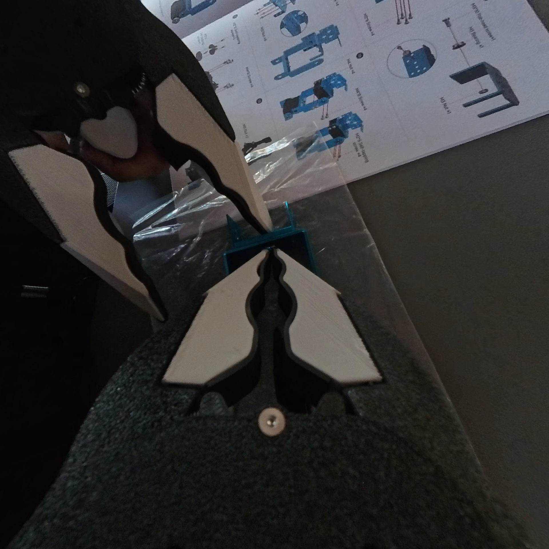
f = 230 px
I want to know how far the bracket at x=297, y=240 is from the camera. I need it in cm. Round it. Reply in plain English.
15 cm.
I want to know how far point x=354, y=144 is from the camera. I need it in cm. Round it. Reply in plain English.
17 cm.
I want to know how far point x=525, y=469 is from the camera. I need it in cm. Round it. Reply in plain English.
12 cm.
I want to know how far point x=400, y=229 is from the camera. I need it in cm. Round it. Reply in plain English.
15 cm.
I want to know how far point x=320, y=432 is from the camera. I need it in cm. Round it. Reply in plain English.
5 cm.
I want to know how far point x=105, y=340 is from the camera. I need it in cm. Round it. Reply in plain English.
19 cm.
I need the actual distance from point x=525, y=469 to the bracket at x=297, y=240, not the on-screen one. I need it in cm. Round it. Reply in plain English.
I'd say 17 cm.
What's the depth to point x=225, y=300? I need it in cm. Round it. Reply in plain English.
Approximately 9 cm.
